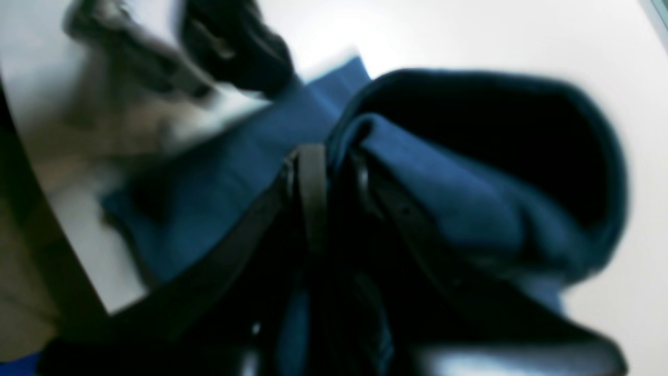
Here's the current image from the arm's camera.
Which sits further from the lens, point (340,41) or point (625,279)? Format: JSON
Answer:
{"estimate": "point (625,279)"}
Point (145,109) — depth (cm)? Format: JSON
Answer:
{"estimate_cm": 19.1}
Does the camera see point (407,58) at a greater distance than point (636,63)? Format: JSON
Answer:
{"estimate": false}
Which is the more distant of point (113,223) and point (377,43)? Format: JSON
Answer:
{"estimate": "point (377,43)"}
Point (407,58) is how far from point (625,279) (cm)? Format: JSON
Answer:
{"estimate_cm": 27.0}
